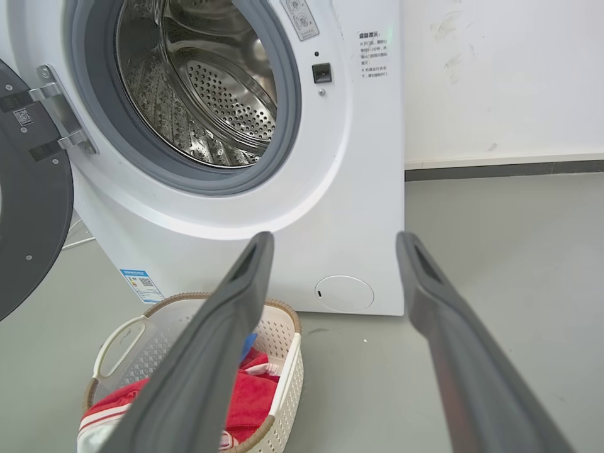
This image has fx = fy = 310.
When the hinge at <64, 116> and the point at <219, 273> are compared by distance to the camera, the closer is the hinge at <64, 116>.
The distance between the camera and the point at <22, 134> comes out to 18.1 inches.
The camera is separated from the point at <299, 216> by 19.9 inches.
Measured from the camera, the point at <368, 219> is 18.7 inches away.
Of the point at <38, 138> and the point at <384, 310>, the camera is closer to the point at <38, 138>.
